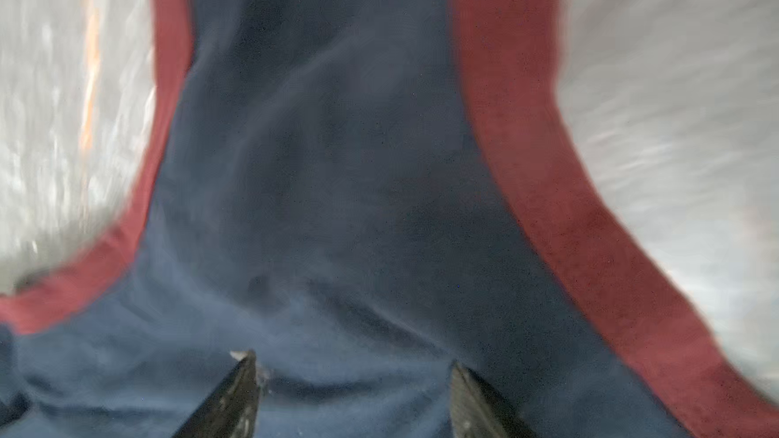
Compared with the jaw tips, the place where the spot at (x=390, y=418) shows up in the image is lower.
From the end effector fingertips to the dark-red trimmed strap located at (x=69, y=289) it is 16.4 cm.
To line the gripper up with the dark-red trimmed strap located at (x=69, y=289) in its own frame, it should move 15.1 cm left and 2.2 cm down.
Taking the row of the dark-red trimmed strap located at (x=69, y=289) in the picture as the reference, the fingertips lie below it.
